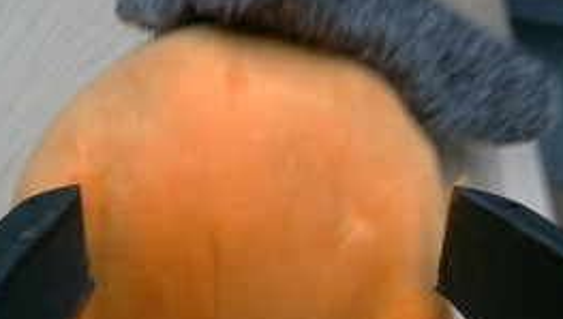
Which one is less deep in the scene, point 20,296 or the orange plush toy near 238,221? point 20,296
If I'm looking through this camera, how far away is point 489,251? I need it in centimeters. 8.7
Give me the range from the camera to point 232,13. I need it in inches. 4.4
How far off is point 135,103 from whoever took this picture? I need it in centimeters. 9.3
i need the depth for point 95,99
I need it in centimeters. 9.8
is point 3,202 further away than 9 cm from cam Yes.
